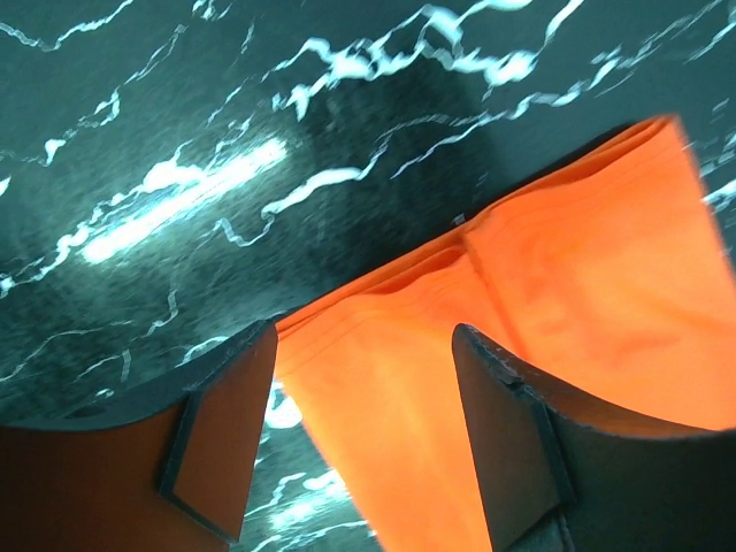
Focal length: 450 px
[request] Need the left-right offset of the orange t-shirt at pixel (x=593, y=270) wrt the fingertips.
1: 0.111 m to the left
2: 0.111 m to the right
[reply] 2
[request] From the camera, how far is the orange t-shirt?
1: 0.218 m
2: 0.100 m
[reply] 1
